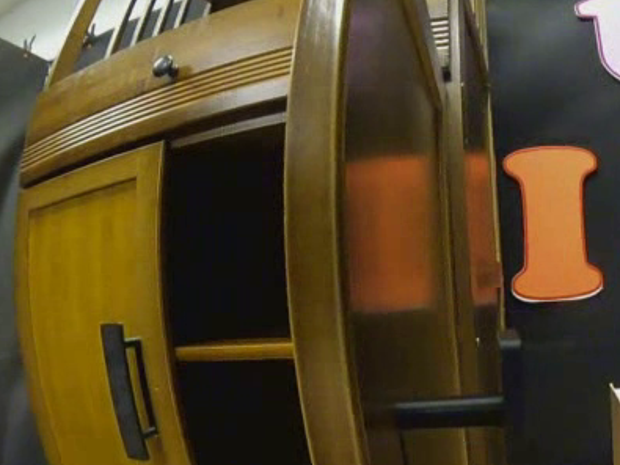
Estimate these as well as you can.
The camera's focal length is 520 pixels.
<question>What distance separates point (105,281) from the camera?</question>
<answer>51.7 cm</answer>
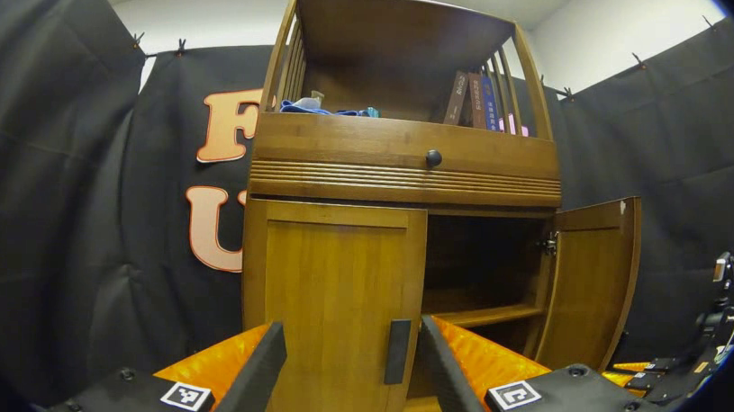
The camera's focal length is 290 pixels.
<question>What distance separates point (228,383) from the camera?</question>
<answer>7.9 cm</answer>
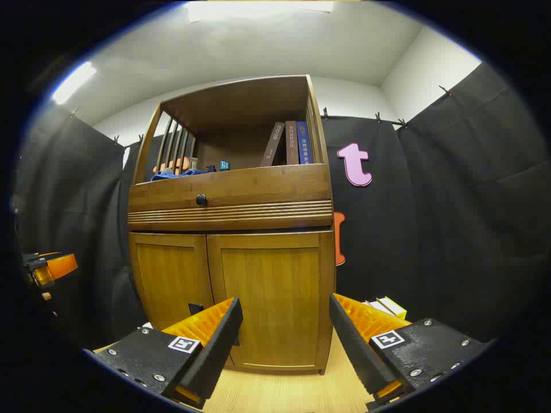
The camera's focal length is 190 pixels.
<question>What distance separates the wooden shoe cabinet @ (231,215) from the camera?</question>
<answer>38.7 cm</answer>
